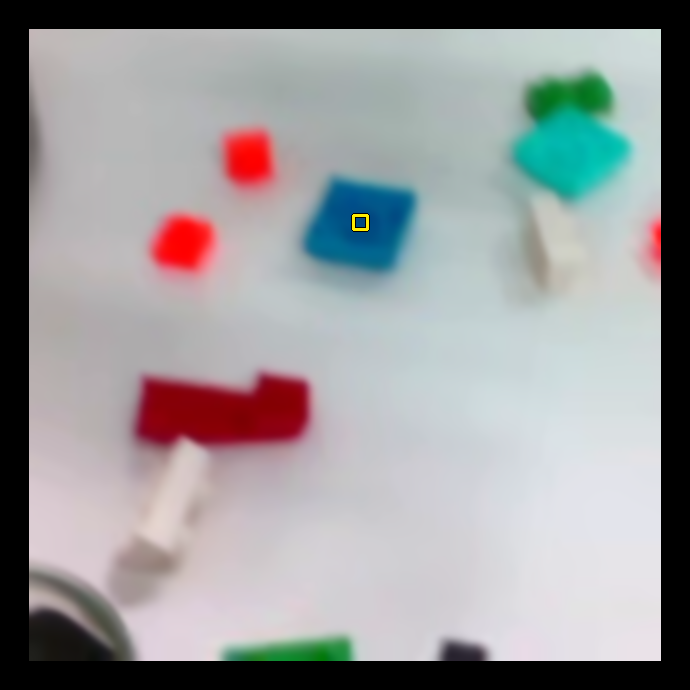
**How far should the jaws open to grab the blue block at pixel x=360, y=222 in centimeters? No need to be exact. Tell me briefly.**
About 3 cm across.

